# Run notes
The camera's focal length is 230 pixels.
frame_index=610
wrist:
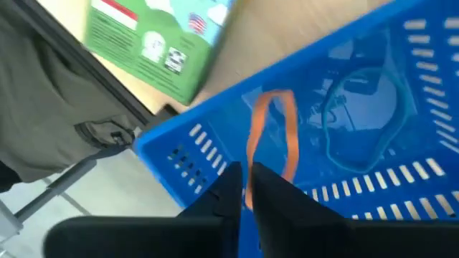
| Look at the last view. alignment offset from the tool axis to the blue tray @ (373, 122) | right 0.08 m, then up 0.01 m |
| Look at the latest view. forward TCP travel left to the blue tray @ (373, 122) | 0.04 m |
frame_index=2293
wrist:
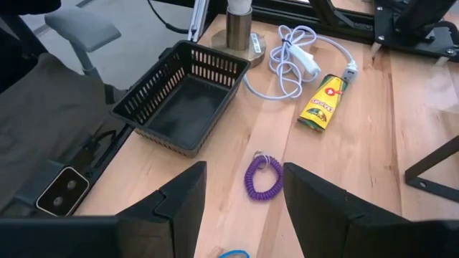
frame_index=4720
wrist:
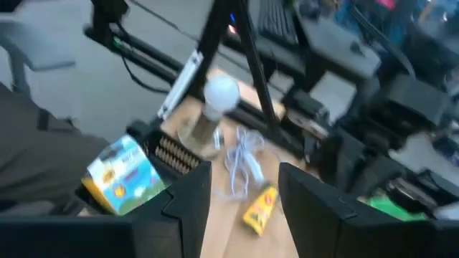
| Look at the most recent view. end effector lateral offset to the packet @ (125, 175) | left 0.13 m |
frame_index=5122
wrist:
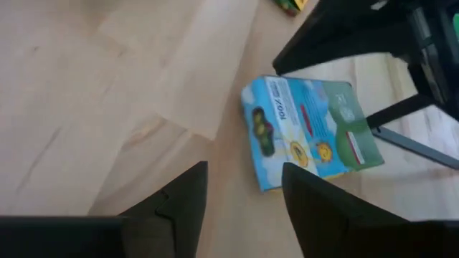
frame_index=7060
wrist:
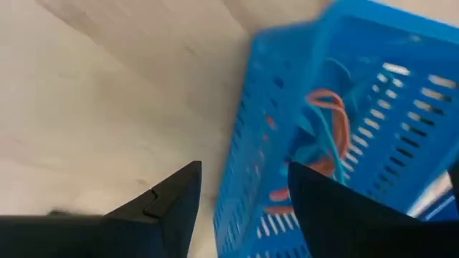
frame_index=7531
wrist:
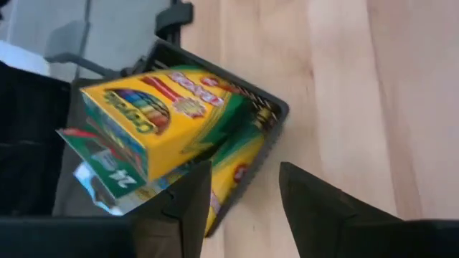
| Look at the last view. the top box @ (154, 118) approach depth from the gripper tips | 0.04 m |
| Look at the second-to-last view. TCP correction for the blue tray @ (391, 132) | right 0.09 m, then up 0.00 m |
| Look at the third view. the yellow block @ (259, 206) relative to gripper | right 0.04 m, then down 0.20 m, then forward 0.23 m |
